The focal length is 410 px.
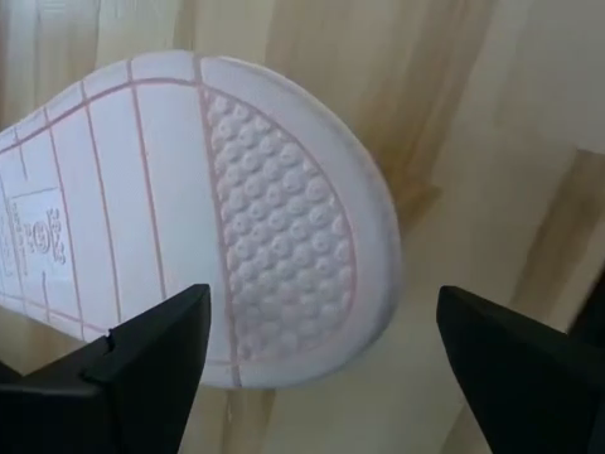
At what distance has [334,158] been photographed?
0.096m

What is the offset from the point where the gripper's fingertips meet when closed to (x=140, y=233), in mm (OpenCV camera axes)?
(-57, -18, 17)

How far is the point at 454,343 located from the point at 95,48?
0.199m

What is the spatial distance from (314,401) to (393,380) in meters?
0.042

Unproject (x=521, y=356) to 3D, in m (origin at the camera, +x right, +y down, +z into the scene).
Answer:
(0.040, 0.024, 0.075)

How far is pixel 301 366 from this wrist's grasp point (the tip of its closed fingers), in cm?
2.0

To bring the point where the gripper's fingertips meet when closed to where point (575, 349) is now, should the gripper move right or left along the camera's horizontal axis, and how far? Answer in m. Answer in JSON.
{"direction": "right", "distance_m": 0.040}

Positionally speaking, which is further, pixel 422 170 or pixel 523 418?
pixel 422 170

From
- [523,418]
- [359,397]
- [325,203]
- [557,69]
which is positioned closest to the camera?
[523,418]

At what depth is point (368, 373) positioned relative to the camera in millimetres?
185

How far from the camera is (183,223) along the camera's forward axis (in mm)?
117

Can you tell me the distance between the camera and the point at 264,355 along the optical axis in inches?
4.57

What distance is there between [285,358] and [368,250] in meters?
0.041

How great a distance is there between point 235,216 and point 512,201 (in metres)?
0.103

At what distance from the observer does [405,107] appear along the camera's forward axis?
0.506 ft

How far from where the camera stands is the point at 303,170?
9.9cm

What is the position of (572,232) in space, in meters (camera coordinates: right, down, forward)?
(0.095, 0.002, 0.146)

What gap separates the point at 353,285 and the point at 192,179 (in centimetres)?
5.2

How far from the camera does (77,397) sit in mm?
50

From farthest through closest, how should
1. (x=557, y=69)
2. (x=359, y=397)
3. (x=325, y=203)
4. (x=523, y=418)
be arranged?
(x=359, y=397), (x=557, y=69), (x=325, y=203), (x=523, y=418)

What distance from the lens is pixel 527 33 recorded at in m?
0.137

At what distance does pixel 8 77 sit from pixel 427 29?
21.2cm

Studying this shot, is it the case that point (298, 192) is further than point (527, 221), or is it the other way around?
point (527, 221)

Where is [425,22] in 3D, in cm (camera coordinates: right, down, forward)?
(4.3, -7.2, 14.6)

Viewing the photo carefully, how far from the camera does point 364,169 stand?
0.313 ft

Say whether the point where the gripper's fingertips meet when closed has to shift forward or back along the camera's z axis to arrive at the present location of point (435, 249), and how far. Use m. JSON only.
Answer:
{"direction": "forward", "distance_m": 0.053}

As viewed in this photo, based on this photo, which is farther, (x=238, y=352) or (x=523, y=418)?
(x=238, y=352)
